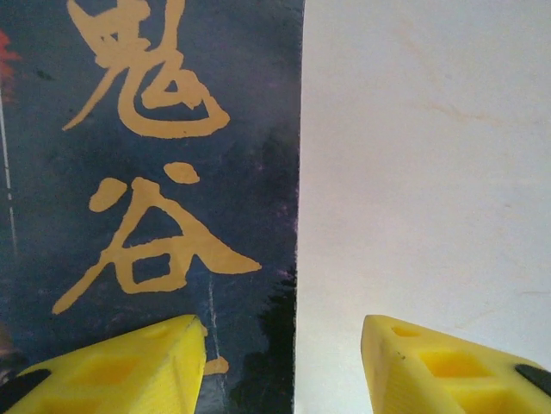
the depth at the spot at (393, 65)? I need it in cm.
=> About 12 cm from the camera.
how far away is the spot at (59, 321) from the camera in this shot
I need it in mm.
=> Estimated at 76 mm.
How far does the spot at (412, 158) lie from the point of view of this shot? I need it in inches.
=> The camera is 5 in from the spot at (412, 158).
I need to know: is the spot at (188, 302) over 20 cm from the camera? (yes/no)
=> No
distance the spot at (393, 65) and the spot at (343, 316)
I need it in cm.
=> Looks like 9 cm.
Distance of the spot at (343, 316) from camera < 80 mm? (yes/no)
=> No
